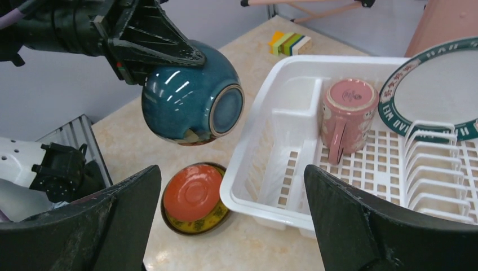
Operator: Answer with one object name: which is closer to the gripper's fingertips, the teal-rimmed plate seen at 429,92 or the pink cup seen at 350,99? Answer in JSON.
Robot: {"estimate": "pink cup"}
Operator: Tell me, which is farther from the gripper's fingertips: the dish rack seen at 417,173 or the blue bowl seen at 193,96? Answer in JSON.
Robot: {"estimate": "dish rack"}
